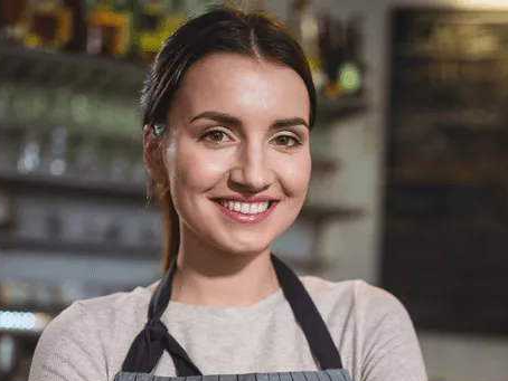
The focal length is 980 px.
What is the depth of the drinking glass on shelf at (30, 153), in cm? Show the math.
Edges: (37, 132), (26, 173)
True size: about 16.5 cm
Size in pixels = sqrt((37 - 26)^2 + (173 - 132)^2) = 42 px
Distance from the camera = focal length * true size / size in pixels = 980 * 16.5 / 42 = 385.0 cm
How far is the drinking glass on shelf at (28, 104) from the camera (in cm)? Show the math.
Edges: (11, 103), (46, 104)
True size: about 13.9 cm
Size in pixels = sqrt((46 - 11)^2 + (104 - 103)^2) = 35 px
Distance from the camera = focal length * true size / size in pixels = 980 * 13.9 / 35 = 389.2 cm
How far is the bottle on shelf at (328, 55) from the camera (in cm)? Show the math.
Edges: (331, 15), (329, 97)
True size: about 37.5 cm
Size in pixels = sqrt((331 - 329)^2 + (97 - 15)^2) = 82 px
Distance from the camera = focal length * true size / size in pixels = 980 * 37.5 / 82 = 448.2 cm
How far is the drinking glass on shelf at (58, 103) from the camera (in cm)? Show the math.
Edges: (59, 87), (59, 124)
True size: about 14.7 cm
Size in pixels = 124 - 87 = 37 px
Distance from the camera = focal length * true size / size in pixels = 980 * 14.7 / 37 = 389.4 cm
